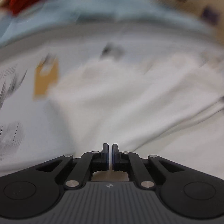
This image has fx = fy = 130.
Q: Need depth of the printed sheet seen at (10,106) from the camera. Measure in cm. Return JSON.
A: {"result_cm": 21.1}
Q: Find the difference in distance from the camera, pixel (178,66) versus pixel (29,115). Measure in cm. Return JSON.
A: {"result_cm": 11.8}
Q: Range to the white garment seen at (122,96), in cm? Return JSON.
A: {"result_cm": 23.1}
